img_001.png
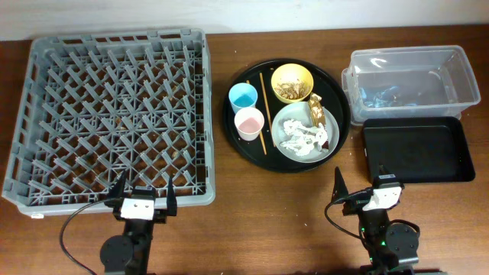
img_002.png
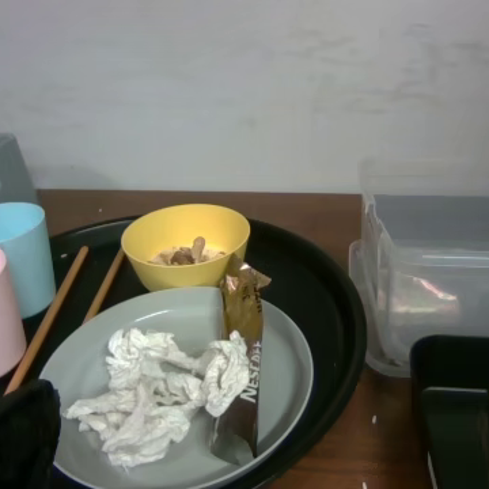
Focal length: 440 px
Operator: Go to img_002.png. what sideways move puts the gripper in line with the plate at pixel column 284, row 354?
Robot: right 12 mm
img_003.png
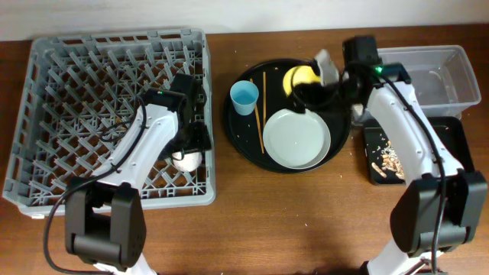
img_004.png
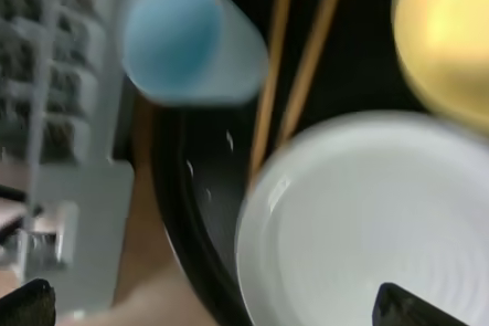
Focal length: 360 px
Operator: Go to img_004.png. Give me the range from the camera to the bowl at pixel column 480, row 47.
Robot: ~193 mm
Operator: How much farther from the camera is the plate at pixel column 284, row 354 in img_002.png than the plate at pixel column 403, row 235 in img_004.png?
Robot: 106 mm
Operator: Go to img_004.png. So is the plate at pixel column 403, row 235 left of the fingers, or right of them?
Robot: right
